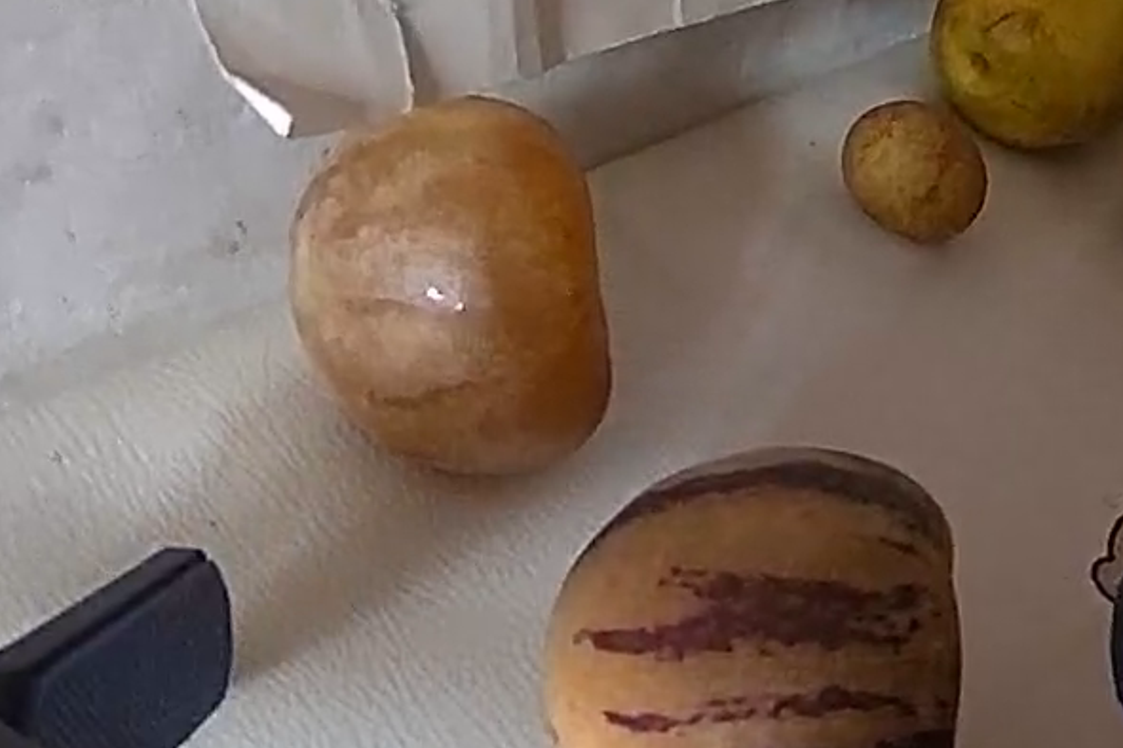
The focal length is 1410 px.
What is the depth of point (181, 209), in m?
0.193
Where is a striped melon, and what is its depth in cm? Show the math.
Pixel: (757, 650)
Opposite edges: (546, 673), (958, 673)
Size in the image = 958 − 546 = 412 px
Actual size ≈ 4.2 cm
Distance from the camera = focal length × actual size / size in the image = 1410 × 4.2 / 412 = 14.4 cm
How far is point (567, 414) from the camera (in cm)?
18.4
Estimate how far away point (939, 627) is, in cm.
13.7
